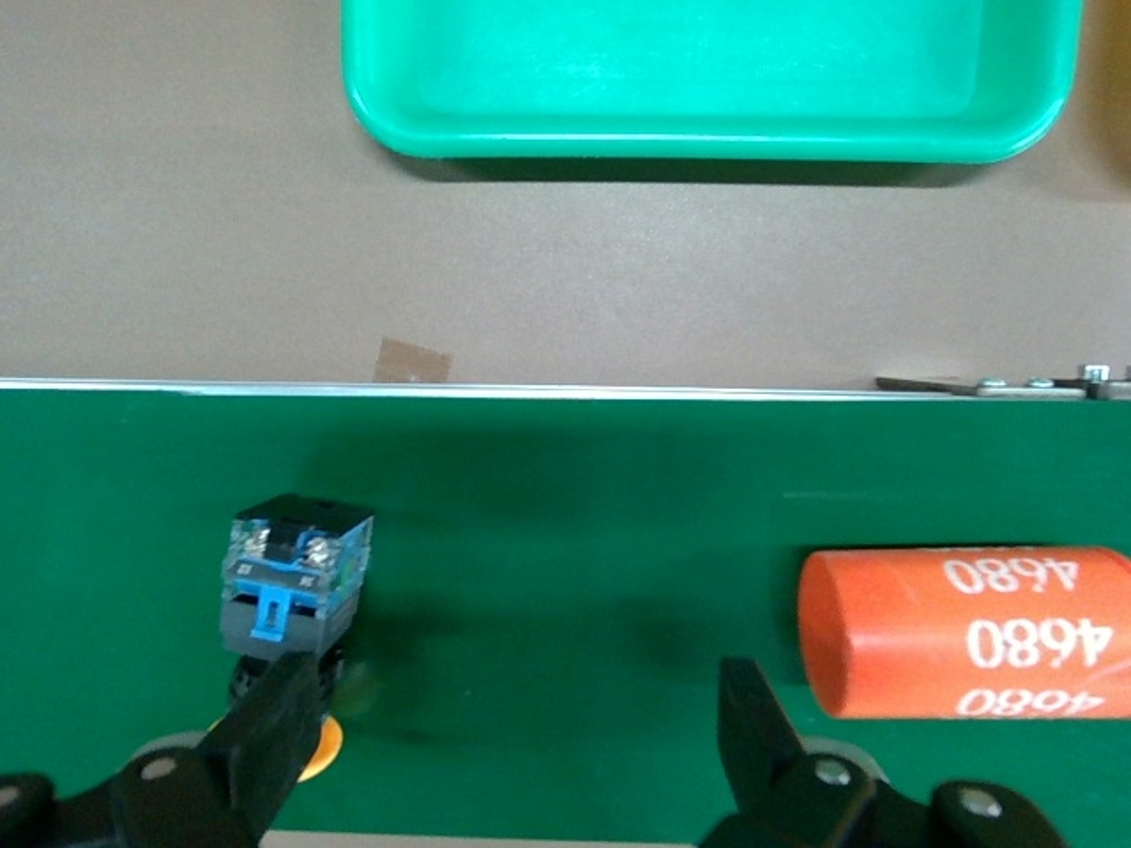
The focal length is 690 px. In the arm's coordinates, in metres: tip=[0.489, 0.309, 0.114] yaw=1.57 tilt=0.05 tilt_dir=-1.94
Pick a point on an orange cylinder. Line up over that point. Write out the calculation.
Orange cylinder: pixel (941, 631)
Where the gripper would land: (541, 601)
Offset right in the image ~ 0.107 m
Offset up in the image ~ 0.004 m
Image right, in the arm's axes = (cos(yaw), sin(yaw)) = (cos(1.57), sin(1.57)) = (0.001, 1.000)
Image up, in the arm's axes = (-sin(yaw), cos(yaw)) = (-1.000, 0.001)
Move = offset right * image right + offset up * image up = 0.107 * (0.001, 1.000) + 0.004 * (-1.000, 0.001) = (-0.004, 0.107) m
New position = tip + move = (0.489, 0.309) + (-0.004, 0.107) = (0.485, 0.416) m
Length of the move = sqrt((-0.004)**2 + 0.107**2) = 0.107 m
Already lined up (within 0.02 m)? 0.107 >= 0.02, so no
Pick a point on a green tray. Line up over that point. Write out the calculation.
Green tray: pixel (896, 80)
Where the gripper would land: (541, 601)
Offset right in the image ~ 0.131 m
Offset up in the image ~ 0.179 m
Image right, in the arm's axes = (cos(yaw), sin(yaw)) = (cos(1.57), sin(1.57)) = (0.001, 1.000)
Image up, in the arm's axes = (-sin(yaw), cos(yaw)) = (-1.000, 0.001)
Move = offset right * image right + offset up * image up = 0.131 * (0.001, 1.000) + 0.179 * (-1.000, 0.001) = (-0.179, 0.131) m
New position = tip + move = (0.489, 0.309) + (-0.179, 0.131) = (0.310, 0.440) m
Length of the move = sqrt((-0.179)**2 + 0.131**2) = 0.222 m
Already lined up (within 0.02 m)? 0.222 >= 0.02, so no
